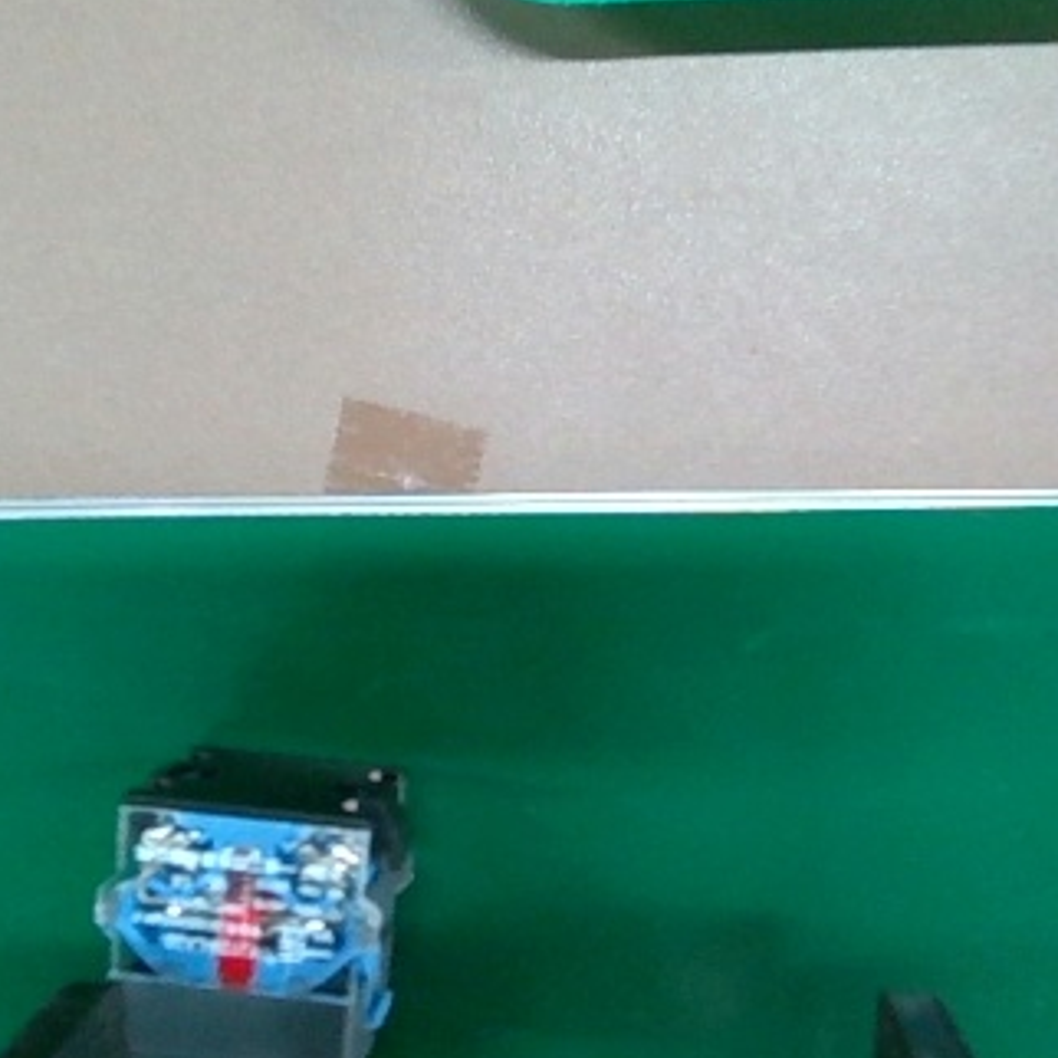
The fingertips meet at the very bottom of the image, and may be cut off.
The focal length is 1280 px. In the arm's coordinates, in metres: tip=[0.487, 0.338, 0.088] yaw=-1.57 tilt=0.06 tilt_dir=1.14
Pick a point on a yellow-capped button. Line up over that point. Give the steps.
Yellow-capped button: at (244, 967)
Where the gripper would land: (529, 949)
Offset right in the image ≈ -0.032 m
Offset up in the image ≈ 0.010 m
Image right, in the arm's axes = (cos(yaw), sin(yaw)) = (cos(-1.57), sin(-1.57)) = (0.001, -1.000)
Image up, in the arm's axes = (-sin(yaw), cos(yaw)) = (1.000, 0.001)
Move = offset right × image right + offset up × image up = -0.032 × (0.001, -1.000) + 0.010 × (1.000, 0.001) = (0.010, 0.032) m
New position = tip + move = (0.487, 0.338) + (0.010, 0.032) = (0.497, 0.370) m
Distance to move = √(0.010² + 0.032²) = 0.034 m
Lined up before the move (within 0.02 m)? 0.034 ≥ 0.02, so no
